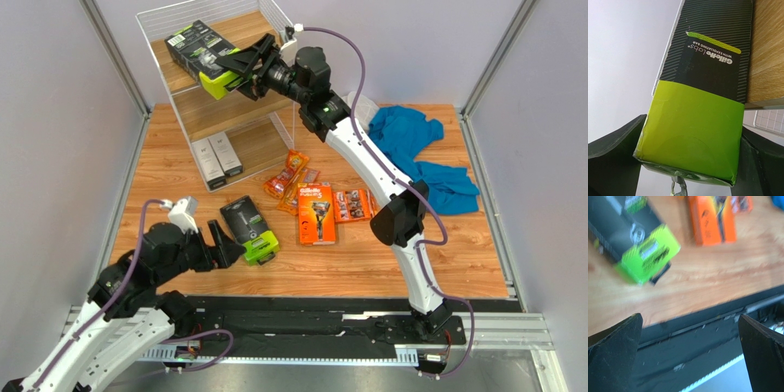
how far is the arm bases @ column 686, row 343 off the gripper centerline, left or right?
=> Just about 0.4 inches left.
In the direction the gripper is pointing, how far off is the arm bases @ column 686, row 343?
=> I'd say 3.3 inches.
